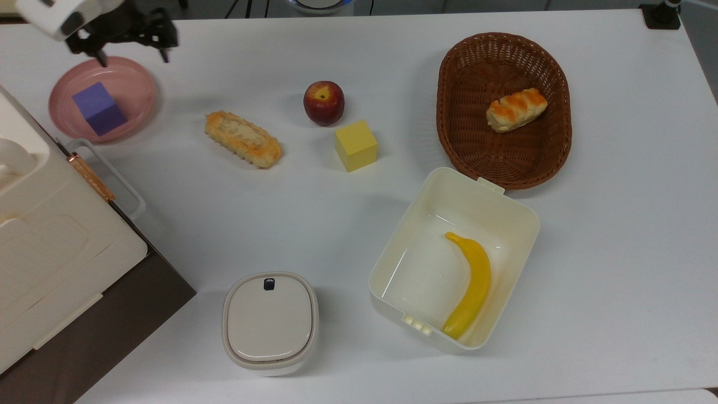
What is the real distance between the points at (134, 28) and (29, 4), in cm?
13.7
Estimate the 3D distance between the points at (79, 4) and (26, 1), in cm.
6.1
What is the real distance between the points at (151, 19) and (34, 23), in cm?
15.3
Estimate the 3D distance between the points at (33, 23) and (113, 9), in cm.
9.1
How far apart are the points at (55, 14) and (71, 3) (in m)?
0.022
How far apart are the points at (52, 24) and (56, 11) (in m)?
0.016
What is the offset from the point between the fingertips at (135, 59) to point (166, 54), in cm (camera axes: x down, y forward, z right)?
-0.4, -1.2, 5.3
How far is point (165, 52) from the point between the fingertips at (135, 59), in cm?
5.7
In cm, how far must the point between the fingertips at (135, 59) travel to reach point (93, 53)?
6.3
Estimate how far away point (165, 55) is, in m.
0.771
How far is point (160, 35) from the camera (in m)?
0.744
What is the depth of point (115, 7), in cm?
61.2
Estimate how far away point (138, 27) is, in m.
0.693
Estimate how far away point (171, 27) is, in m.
0.733
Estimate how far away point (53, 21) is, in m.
0.571
